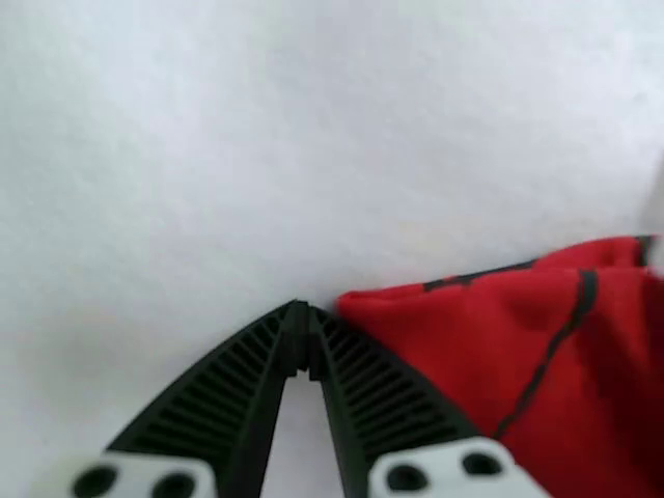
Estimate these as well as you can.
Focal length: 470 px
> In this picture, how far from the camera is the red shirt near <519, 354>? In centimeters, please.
14.4 centimetres
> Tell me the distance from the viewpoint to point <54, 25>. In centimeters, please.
14.5 centimetres
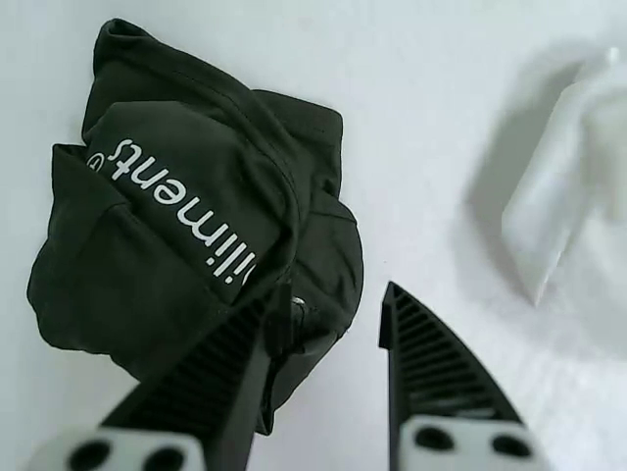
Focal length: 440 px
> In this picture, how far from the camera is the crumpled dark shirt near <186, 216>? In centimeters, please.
19.1 centimetres
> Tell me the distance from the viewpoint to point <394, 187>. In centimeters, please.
22.5 centimetres
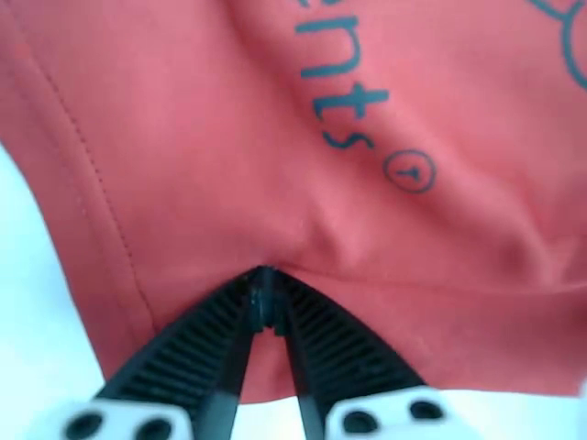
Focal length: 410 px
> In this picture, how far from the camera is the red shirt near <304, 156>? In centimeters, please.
11.2 centimetres
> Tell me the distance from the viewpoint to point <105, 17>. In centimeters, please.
9.9 centimetres
